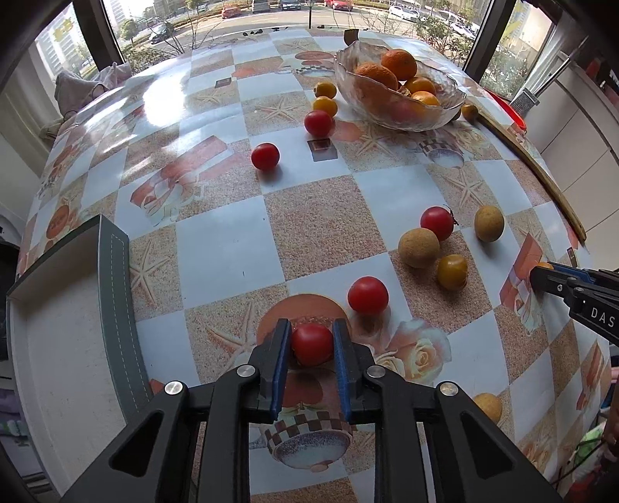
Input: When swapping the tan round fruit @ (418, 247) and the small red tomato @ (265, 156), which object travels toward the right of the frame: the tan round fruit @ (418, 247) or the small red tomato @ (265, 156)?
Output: the small red tomato
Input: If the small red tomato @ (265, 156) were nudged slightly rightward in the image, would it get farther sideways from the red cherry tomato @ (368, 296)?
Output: no
